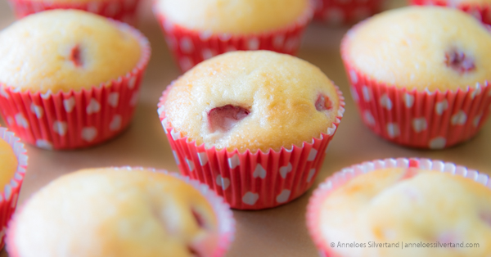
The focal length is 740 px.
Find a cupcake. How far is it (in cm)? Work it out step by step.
Position in the image: (251, 126)
Edge pixels: (163, 124), (338, 124)
Apparent size = 338 - 163 = 175 px
True size: about 6.8 cm
Distance from the camera = focal length * true size / apparent size = 740 * 6.8 / 175 = 28.8 cm
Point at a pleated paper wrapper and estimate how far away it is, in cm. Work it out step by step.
Position in the image: (250, 167)
Edge pixels: (177, 162), (317, 170)
Apparent size = sqrt((317 - 177)^2 + (170 - 162)^2) = 140 px
True size: about 5.5 cm
Distance from the camera = focal length * true size / apparent size = 740 * 5.5 / 140 = 29.1 cm
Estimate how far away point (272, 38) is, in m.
0.358
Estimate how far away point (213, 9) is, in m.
0.357
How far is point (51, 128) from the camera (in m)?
0.323
